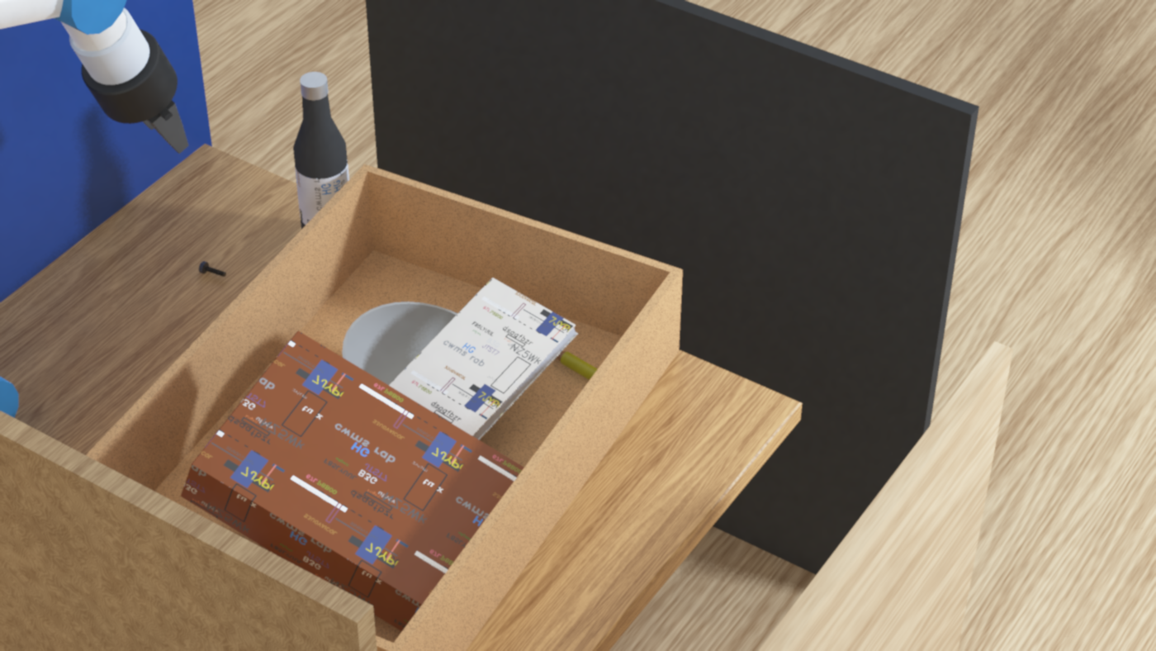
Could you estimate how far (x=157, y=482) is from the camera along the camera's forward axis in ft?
7.566

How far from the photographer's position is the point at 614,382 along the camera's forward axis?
7.565ft

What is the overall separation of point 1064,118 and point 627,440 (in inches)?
72.33

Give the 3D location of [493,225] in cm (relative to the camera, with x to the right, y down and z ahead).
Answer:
(-9.4, -11.2, 247.5)

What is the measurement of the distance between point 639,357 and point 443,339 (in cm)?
20.9

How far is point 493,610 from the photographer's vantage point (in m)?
2.190

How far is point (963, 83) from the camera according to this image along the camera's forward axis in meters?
4.021

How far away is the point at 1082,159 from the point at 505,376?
1.836 m

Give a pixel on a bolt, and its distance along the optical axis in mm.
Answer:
(207, 268), 2562 mm

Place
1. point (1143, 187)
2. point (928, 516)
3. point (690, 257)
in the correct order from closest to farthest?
point (928, 516) < point (690, 257) < point (1143, 187)

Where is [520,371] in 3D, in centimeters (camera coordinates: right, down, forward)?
(-6.0, 4.8, 232.2)

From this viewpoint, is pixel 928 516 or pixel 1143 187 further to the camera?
pixel 1143 187

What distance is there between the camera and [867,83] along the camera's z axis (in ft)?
8.446

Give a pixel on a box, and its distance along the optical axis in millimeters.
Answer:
(348, 479), 2172 millimeters

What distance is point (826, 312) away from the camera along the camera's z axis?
9.274 feet

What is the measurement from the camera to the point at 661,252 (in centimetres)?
293.5

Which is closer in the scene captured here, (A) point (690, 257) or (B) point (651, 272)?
(B) point (651, 272)

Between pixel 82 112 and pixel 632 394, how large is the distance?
0.715 m

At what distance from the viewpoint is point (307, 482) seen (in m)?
2.155
